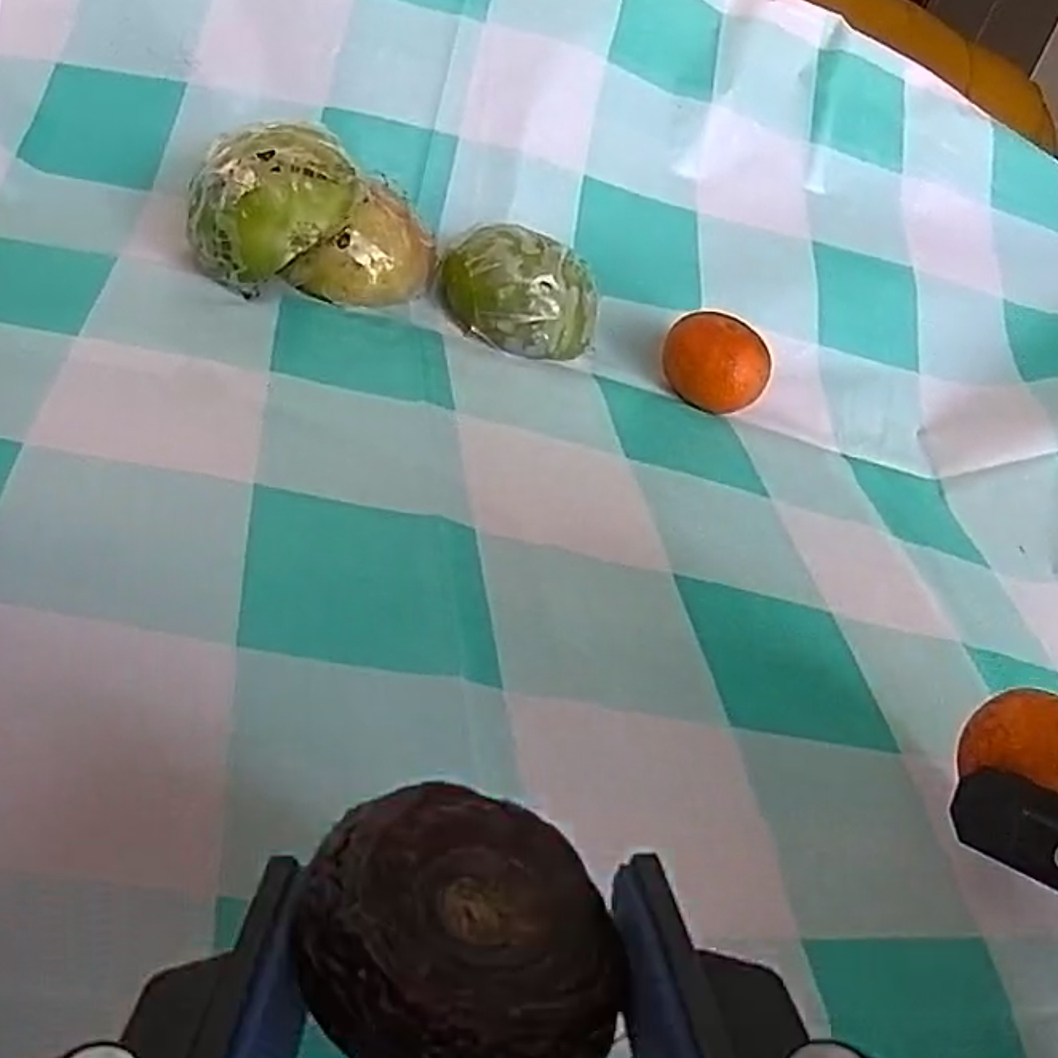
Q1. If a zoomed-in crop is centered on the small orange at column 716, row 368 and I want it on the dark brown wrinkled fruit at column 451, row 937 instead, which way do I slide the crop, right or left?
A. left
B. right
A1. A

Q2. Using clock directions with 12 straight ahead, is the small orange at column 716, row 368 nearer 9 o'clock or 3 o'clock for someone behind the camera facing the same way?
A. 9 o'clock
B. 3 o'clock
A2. B

